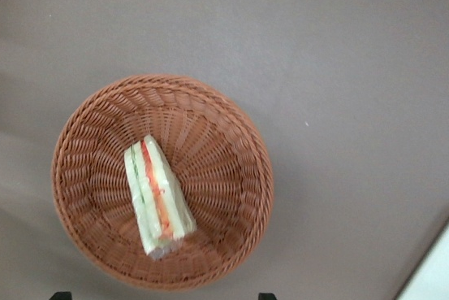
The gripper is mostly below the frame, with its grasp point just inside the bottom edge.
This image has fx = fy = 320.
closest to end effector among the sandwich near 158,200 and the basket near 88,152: the sandwich
